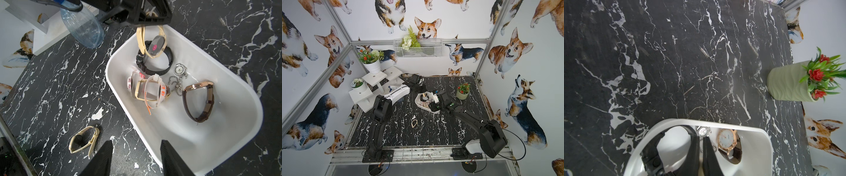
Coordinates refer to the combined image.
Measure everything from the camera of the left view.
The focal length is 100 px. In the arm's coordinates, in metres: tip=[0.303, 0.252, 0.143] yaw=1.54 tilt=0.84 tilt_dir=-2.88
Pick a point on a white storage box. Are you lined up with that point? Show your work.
White storage box: pixel (116, 85)
Spot straight below the gripper: (155, 134)
Offset right in the picture ≈ -0.074 m
Offset up in the picture ≈ 0.093 m
Picture right, in the arm's axes = (cos(yaw), sin(yaw)) = (cos(1.54), sin(1.54)) = (0.031, 1.000)
Picture up, in the arm's axes = (-sin(yaw), cos(yaw)) = (-1.000, 0.031)
Move = offset right · picture right + offset up · picture up = -0.074 · (0.031, 1.000) + 0.093 · (-1.000, 0.031) = (-0.095, -0.071) m
Goal = tip + move = (0.303, 0.252) + (-0.095, -0.071) = (0.208, 0.181) m
Length of the move = √((-0.095)² + (-0.071)²) = 0.119 m
Lined up (within 0.02 m)? 0.119 ≥ 0.02, so no
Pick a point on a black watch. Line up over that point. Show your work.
Black watch: pixel (155, 64)
Spot straight below the gripper: (155, 134)
Offset right in the picture ≈ 0.007 m
Offset up in the picture ≈ 0.157 m
Picture right, in the arm's axes = (cos(yaw), sin(yaw)) = (cos(1.54), sin(1.54)) = (0.031, 1.000)
Picture up, in the arm's axes = (-sin(yaw), cos(yaw)) = (-1.000, 0.031)
Move = offset right · picture right + offset up · picture up = 0.007 · (0.031, 1.000) + 0.157 · (-1.000, 0.031) = (-0.157, 0.012) m
Goal = tip + move = (0.303, 0.252) + (-0.157, 0.012) = (0.146, 0.264) m
Length of the move = √((-0.157)² + 0.012²) = 0.157 m
Lined up already (within 0.02 m)? 0.157 ≥ 0.02, so no
